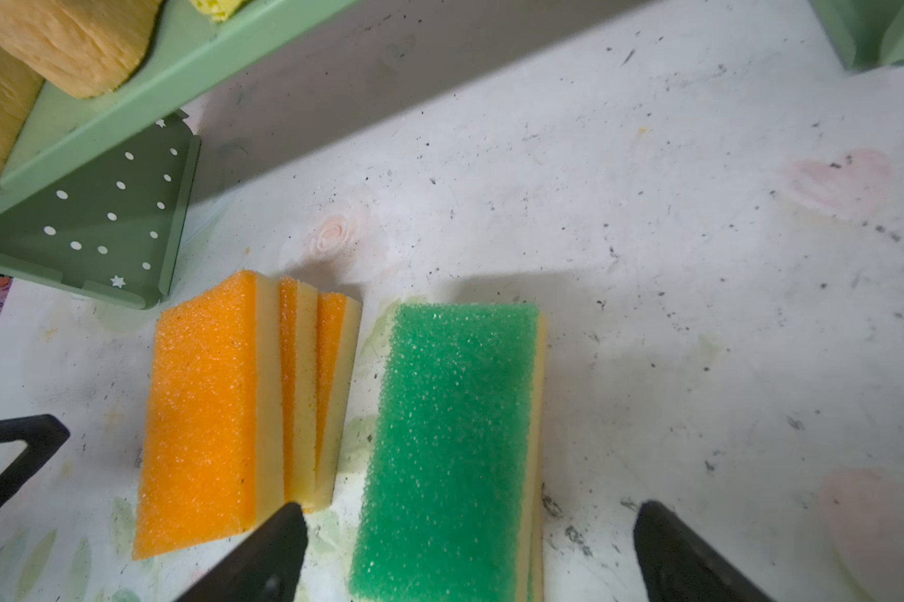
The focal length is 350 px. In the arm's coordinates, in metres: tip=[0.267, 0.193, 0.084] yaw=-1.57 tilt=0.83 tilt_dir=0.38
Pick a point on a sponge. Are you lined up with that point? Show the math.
Sponge: at (213, 448)
Where the gripper would land if it went straight down: (504, 499)
Error right in the image ≈ -0.127 m
Error up in the image ≈ 0.017 m
Image right, in the arm's axes = (cos(yaw), sin(yaw)) = (cos(-1.57), sin(-1.57)) = (0.001, -1.000)
Image up, in the arm's axes = (-sin(yaw), cos(yaw)) = (1.000, 0.001)
Move = error right * image right + error up * image up = -0.127 * (0.001, -1.000) + 0.017 * (1.000, 0.001) = (0.017, 0.127) m
Target = tip + move = (0.267, 0.193) + (0.017, 0.127) = (0.284, 0.320) m
Distance to move = sqrt(0.017^2 + 0.127^2) = 0.128 m
Lined up (within 0.02 m)? 0.128 >= 0.02, so no
